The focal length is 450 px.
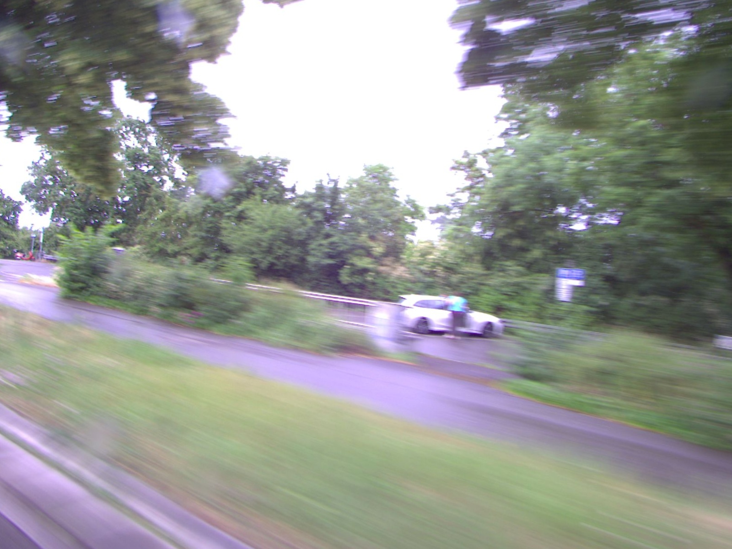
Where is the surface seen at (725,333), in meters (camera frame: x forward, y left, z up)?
(16.71, -13.12, -2.07)

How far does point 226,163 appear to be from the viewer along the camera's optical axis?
8478 millimetres

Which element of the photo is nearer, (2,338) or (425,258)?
(2,338)

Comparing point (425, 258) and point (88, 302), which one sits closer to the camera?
point (88, 302)

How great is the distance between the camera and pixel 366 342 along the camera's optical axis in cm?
960

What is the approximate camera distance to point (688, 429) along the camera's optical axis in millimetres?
5557

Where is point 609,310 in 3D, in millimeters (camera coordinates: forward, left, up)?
(18872, -10051, -1464)

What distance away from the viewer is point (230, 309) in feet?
32.7

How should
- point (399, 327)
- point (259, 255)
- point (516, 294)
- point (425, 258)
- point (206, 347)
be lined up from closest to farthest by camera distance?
point (206, 347)
point (399, 327)
point (516, 294)
point (425, 258)
point (259, 255)

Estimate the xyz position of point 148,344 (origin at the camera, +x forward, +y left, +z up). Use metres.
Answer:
(6.58, 3.21, -0.99)

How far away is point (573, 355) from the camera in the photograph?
7443 mm

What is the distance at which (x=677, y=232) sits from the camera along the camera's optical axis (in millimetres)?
18707

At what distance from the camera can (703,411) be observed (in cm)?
538

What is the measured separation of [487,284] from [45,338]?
18656mm

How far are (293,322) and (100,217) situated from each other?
38943 mm

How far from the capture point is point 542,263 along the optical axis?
22749 mm

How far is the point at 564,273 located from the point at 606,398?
14.4 meters

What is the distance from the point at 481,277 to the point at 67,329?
1832 centimetres

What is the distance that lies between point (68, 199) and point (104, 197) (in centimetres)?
3177

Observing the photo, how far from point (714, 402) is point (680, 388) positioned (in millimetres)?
755

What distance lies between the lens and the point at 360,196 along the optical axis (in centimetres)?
3103

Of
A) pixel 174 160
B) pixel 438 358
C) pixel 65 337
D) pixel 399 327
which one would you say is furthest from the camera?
pixel 438 358
